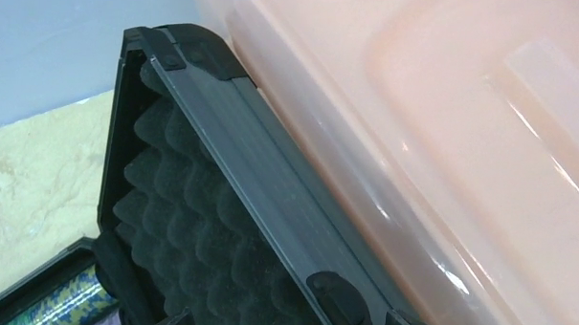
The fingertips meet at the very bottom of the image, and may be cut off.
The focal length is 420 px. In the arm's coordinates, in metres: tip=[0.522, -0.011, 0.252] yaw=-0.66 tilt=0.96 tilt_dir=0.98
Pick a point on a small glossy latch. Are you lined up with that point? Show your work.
Small glossy latch: at (341, 300)
Where the gripper would land if lowered vertically: (301, 313)
Error right in the image ≈ 0.019 m
Error up in the image ≈ 0.005 m
Image right, in the arm's axes = (cos(yaw), sin(yaw)) = (cos(-0.66), sin(-0.66)) = (0.790, -0.613)
Image up, in the arm's axes = (-sin(yaw), cos(yaw)) = (0.613, 0.790)
Move = error right × image right + error up × image up = 0.019 × (0.790, -0.613) + 0.005 × (0.613, 0.790) = (0.018, -0.008) m
New position = tip + move = (0.522, -0.011) + (0.018, -0.008) = (0.540, -0.019) m
Distance to move = √(0.018² + (-0.008)²) = 0.01970 m
Lined up (within 0.02 m)? 0.01970 < 0.02, so yes
